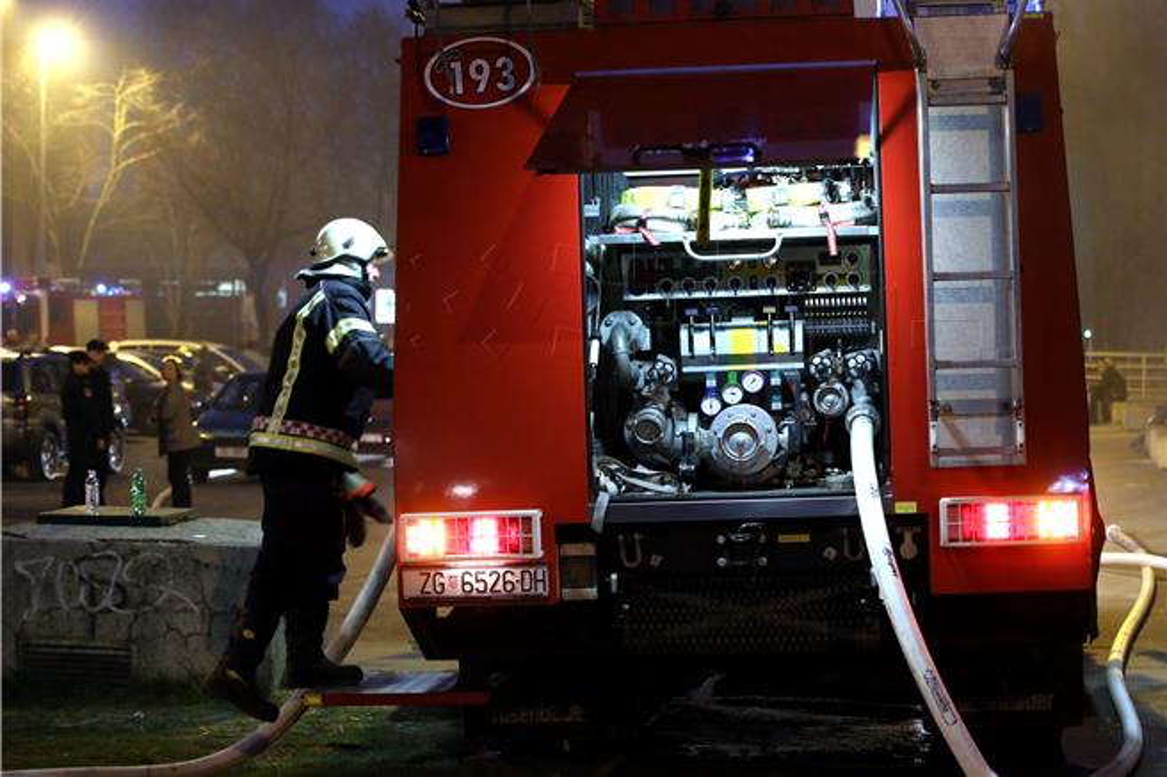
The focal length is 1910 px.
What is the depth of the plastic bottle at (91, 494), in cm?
989.5
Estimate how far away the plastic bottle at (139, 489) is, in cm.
949.2
